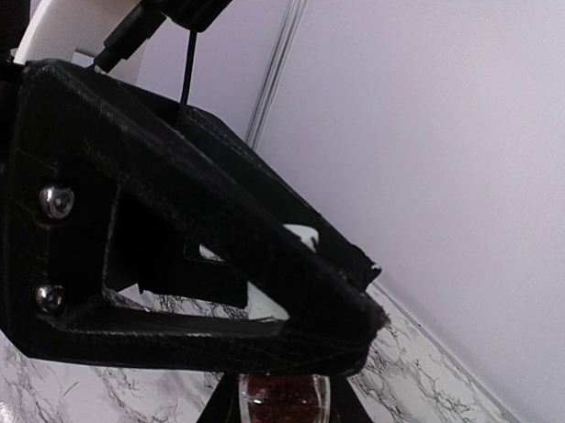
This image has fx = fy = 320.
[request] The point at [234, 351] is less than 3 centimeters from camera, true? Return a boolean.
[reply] false
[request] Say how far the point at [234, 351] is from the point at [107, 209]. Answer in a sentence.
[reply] distance from the point at [234, 351] to the point at [107, 209] is roughly 4 centimeters
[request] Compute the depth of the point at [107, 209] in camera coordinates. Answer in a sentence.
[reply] Looking through the camera, the point at [107, 209] is about 6 centimeters away.
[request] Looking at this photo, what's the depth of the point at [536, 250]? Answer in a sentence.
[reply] The depth at the point at [536, 250] is 43 centimeters.
